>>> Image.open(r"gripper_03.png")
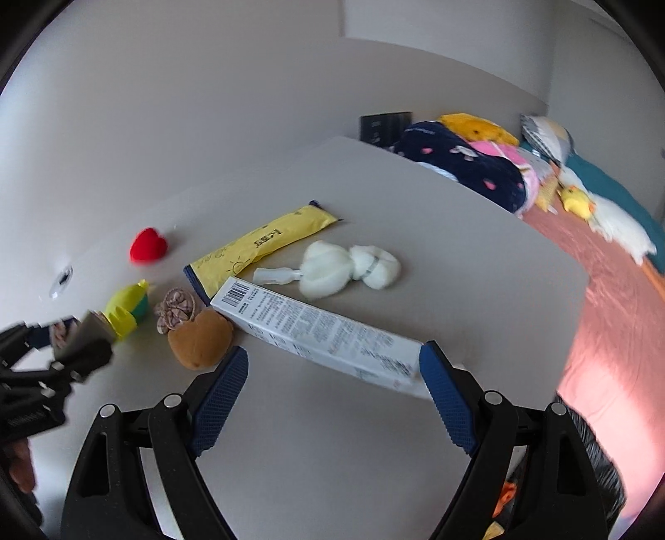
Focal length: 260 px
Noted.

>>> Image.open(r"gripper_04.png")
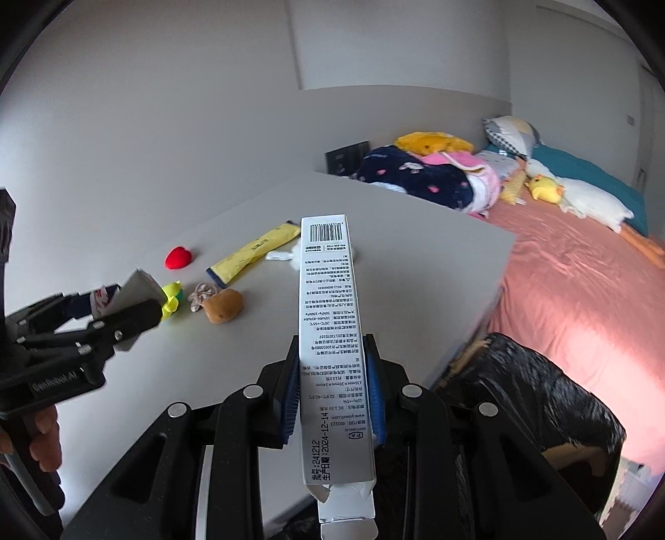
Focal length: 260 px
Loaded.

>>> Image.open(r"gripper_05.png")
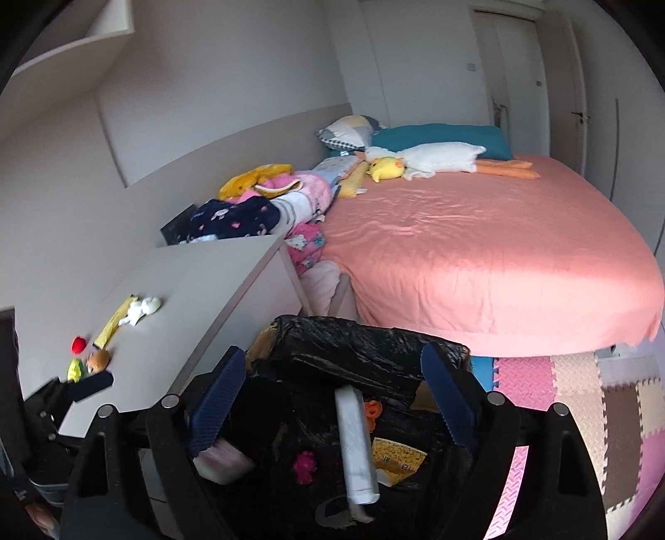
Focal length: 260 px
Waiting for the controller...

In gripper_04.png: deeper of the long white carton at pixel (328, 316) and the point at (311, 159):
point at (311, 159)
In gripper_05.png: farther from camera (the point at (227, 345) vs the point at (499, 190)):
point at (499, 190)
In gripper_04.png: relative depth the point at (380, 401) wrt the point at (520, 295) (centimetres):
-53.8
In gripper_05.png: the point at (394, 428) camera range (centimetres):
40.9
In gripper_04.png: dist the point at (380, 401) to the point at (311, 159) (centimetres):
62.2
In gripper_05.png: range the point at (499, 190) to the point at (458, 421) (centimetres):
131.5
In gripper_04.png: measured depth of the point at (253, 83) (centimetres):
39.0
